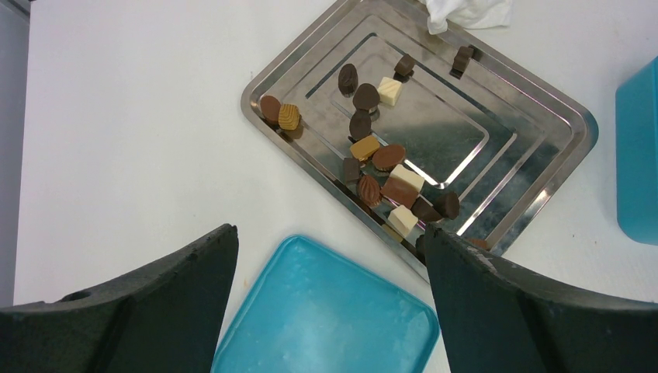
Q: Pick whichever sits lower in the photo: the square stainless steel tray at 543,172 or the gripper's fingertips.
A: The gripper's fingertips are lower in the photo.
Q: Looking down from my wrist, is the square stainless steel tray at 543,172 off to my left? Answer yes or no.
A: No.
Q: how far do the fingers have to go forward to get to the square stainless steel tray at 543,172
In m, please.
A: Along the tool axis, the square stainless steel tray at 543,172 sits beyond the tool tip by 0.158 meters.
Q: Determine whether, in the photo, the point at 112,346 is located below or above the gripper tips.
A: In the photo, the point at 112,346 is below the gripper tips.
